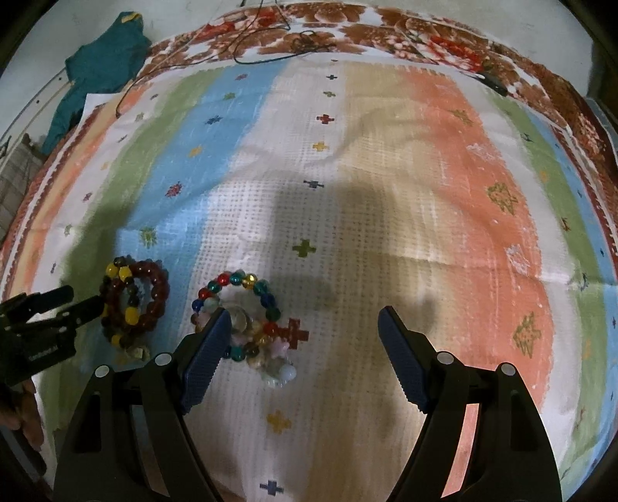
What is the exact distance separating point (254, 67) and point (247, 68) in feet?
0.04

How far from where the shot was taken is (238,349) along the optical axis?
5.38 inches

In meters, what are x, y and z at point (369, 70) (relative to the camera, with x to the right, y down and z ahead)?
(0.098, -0.294, 0.293)

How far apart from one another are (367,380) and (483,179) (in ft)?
0.71

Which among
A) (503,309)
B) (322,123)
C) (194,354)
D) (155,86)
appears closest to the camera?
(194,354)

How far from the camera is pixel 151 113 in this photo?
0.948 feet

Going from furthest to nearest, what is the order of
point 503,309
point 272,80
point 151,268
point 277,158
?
point 272,80 > point 277,158 > point 151,268 > point 503,309

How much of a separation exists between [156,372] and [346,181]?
17.8cm

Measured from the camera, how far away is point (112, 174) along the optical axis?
23.3 centimetres

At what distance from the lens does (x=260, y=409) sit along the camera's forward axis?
122 mm

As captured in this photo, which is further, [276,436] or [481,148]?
[481,148]

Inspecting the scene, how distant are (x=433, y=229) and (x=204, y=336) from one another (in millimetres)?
166

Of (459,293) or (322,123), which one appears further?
(322,123)

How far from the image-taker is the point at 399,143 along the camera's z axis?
0.673 feet

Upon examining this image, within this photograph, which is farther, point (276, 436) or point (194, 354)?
point (276, 436)

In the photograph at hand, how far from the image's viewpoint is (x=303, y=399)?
123 millimetres

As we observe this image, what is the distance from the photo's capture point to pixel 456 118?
0.765 ft

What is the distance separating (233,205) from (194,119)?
7.39 inches

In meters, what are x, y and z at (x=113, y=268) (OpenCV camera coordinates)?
(-0.185, 0.015, 0.169)

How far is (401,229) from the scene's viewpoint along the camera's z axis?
0.16 m

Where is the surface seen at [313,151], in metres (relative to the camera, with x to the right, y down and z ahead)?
(0.004, -0.094, 0.208)

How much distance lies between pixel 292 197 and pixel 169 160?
0.555 ft

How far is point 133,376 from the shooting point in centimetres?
6.1
